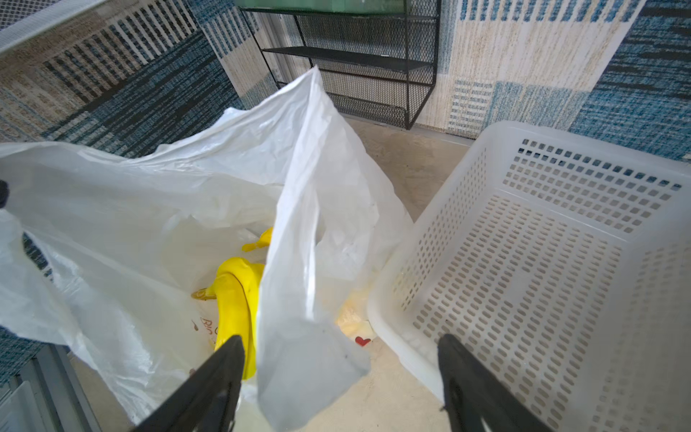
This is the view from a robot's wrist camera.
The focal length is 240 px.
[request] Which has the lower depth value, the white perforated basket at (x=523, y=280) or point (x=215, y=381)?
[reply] point (x=215, y=381)
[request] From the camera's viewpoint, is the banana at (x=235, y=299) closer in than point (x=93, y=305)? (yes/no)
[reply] no
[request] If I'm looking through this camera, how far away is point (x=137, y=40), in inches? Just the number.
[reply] 16.6
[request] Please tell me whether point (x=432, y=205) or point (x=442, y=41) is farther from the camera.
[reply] point (x=442, y=41)
